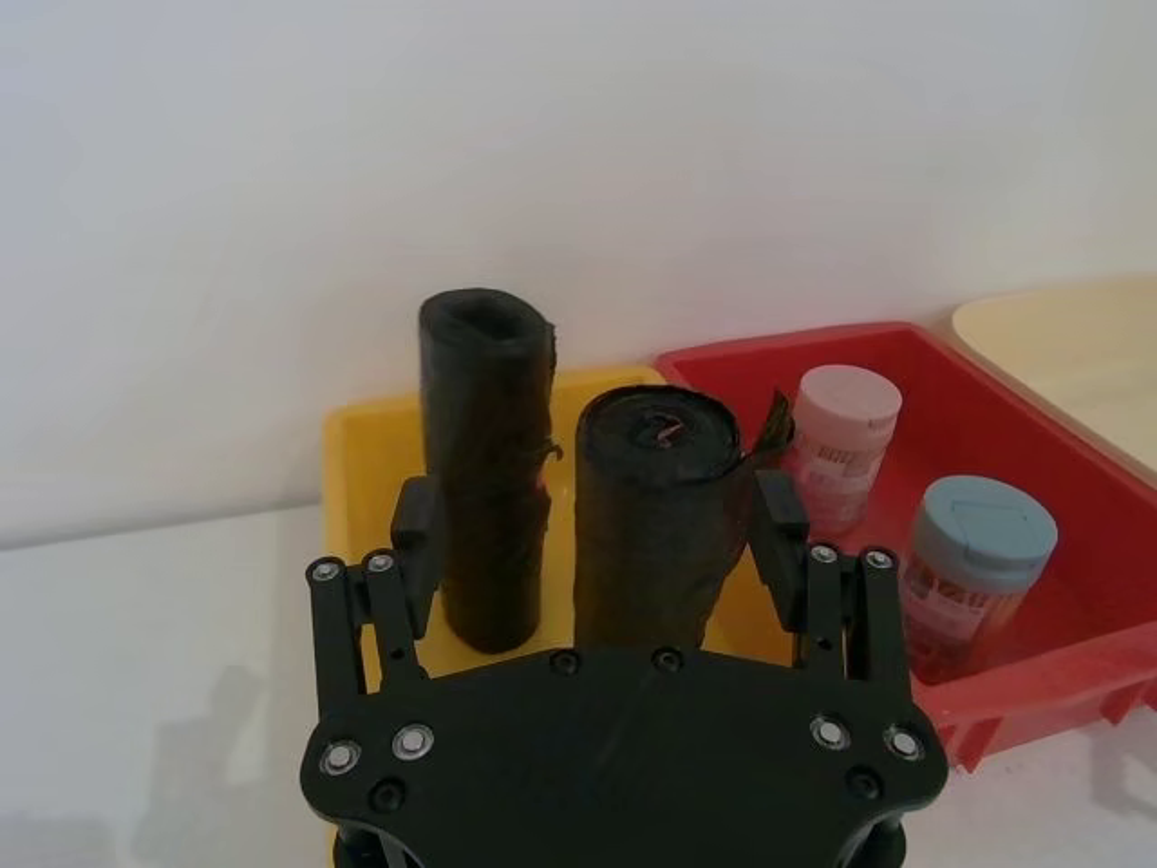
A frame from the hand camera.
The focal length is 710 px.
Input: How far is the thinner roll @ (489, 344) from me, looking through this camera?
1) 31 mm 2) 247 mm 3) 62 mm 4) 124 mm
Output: 2
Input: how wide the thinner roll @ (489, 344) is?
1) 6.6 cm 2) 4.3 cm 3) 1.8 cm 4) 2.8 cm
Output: 2
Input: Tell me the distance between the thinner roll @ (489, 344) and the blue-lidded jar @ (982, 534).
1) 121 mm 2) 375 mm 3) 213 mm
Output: 3
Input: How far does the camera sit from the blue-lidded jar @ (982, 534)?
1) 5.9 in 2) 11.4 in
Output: 2
